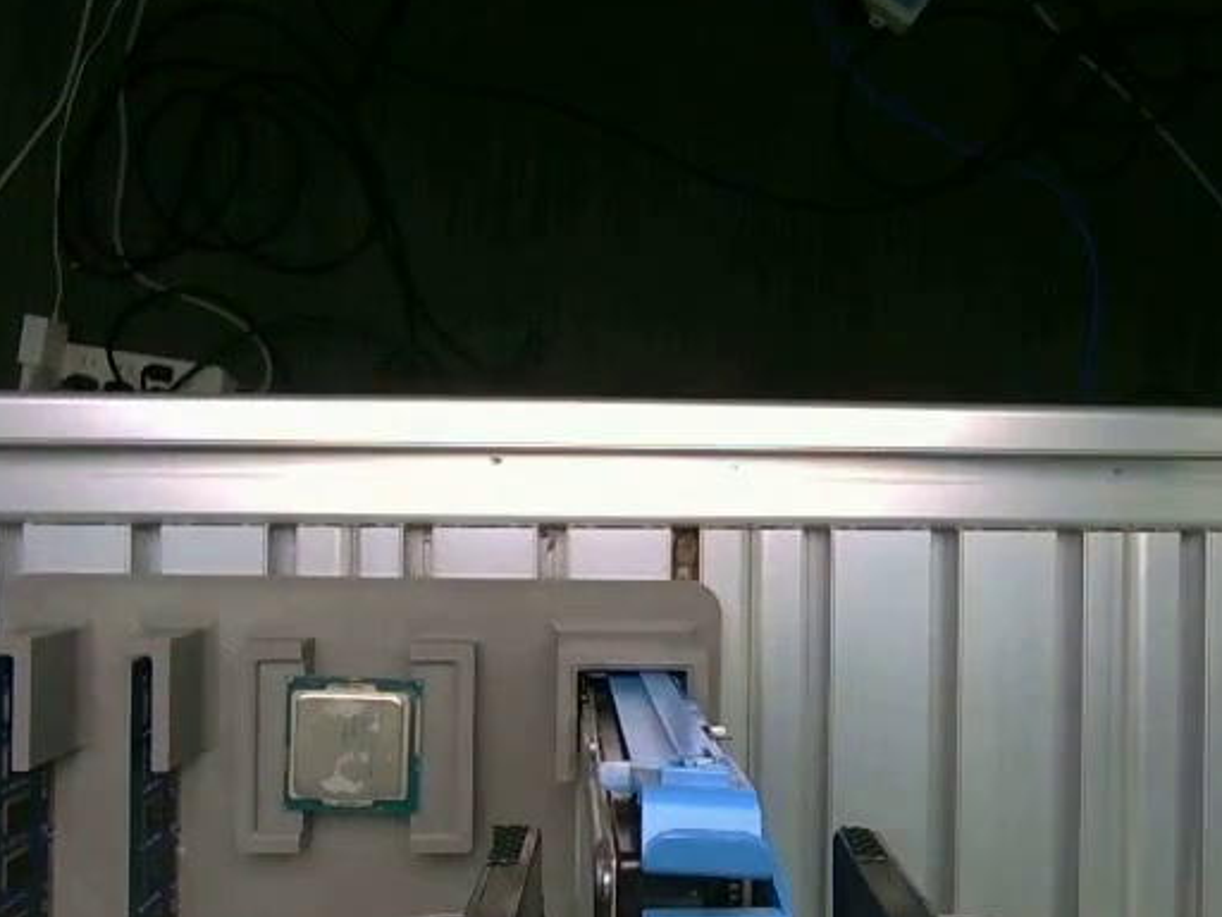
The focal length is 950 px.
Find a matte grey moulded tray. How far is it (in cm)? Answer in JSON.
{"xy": [497, 629], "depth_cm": 27.3}
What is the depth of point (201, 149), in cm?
109.0
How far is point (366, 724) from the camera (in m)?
0.259
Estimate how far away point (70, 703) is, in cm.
25.9
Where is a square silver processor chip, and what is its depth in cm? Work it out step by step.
Position in the image: (354, 746)
Edges: (285, 744), (418, 748)
Apparent span = √((418 − 285)² + (748 − 744)²) = 133 px
Real span ≈ 3.6 cm
Depth = focal length × real span ÷ apparent span = 950 × 3.6 ÷ 133 = 25.7 cm
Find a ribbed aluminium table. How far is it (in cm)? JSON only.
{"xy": [1070, 677], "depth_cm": 29.1}
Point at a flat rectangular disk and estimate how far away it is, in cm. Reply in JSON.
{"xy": [676, 868], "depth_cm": 12.3}
